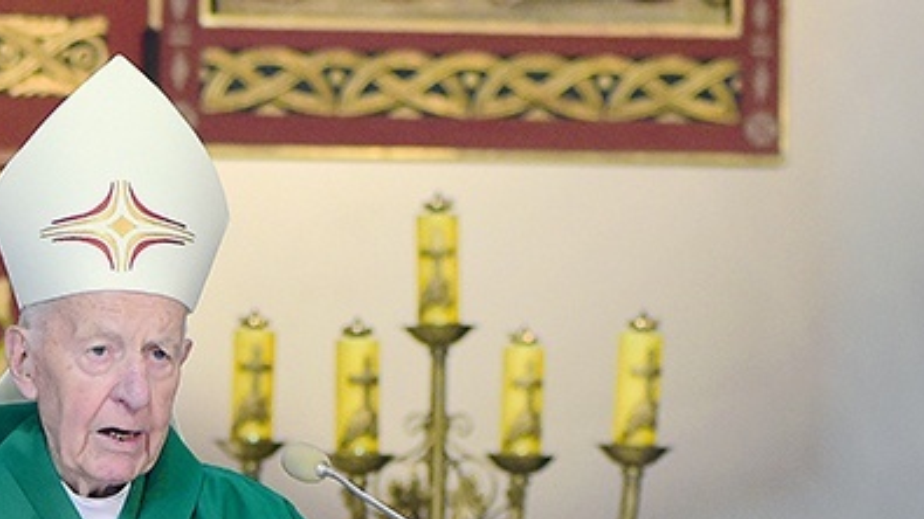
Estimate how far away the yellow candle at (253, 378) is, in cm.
885.3
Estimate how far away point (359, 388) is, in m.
8.747
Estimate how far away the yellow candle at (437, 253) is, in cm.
885.3
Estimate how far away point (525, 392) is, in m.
8.780
